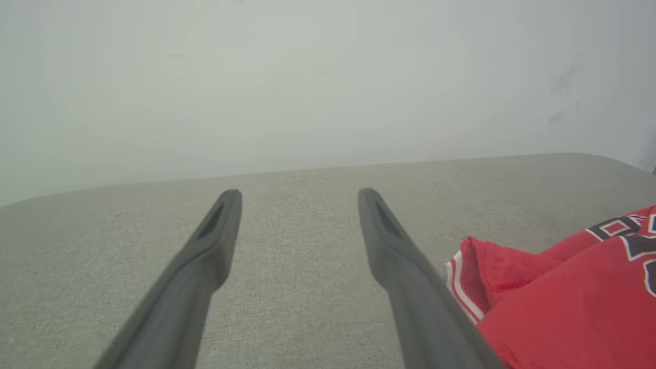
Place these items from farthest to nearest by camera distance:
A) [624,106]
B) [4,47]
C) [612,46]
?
1. [624,106]
2. [612,46]
3. [4,47]

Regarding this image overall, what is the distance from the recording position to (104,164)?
0.555 m

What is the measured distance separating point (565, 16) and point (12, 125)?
112.2 cm

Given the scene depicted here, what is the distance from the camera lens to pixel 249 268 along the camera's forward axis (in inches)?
10.80

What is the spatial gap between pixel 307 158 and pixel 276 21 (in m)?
0.273

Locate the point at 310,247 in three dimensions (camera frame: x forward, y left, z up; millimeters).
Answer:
(303, 18, -63)

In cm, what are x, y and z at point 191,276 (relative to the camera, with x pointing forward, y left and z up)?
(6.9, 3.3, -2.2)

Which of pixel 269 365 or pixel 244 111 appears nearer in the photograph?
pixel 269 365

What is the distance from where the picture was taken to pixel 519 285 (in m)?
0.244

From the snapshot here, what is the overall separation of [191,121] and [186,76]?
8.3cm

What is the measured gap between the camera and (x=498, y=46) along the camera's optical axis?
0.626 m

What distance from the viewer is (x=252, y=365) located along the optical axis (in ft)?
0.660

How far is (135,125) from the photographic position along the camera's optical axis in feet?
1.756

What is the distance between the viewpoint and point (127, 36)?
1.529ft

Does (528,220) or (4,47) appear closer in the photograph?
(528,220)

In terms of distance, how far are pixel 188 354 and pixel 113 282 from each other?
255 millimetres

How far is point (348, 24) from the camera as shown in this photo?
53.8 cm
